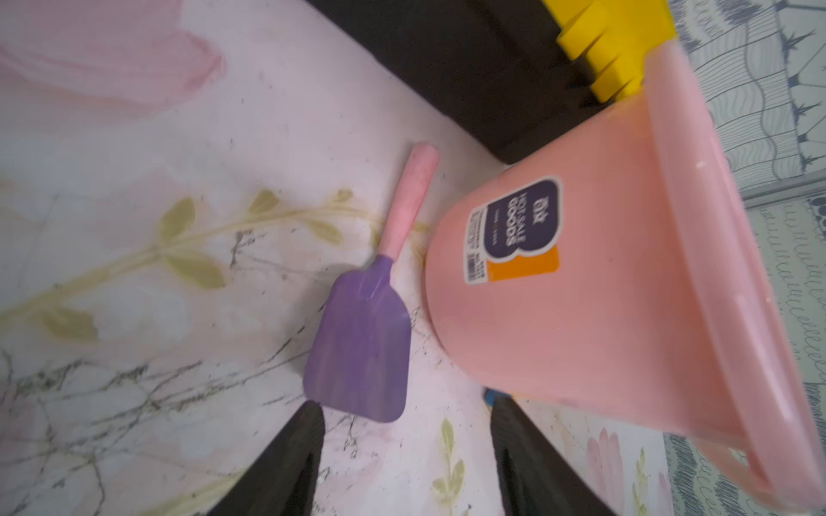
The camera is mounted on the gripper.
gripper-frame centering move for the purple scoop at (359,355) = 3.2 cm to the left / 5.6 cm down.
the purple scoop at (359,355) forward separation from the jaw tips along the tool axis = 8.0 cm.
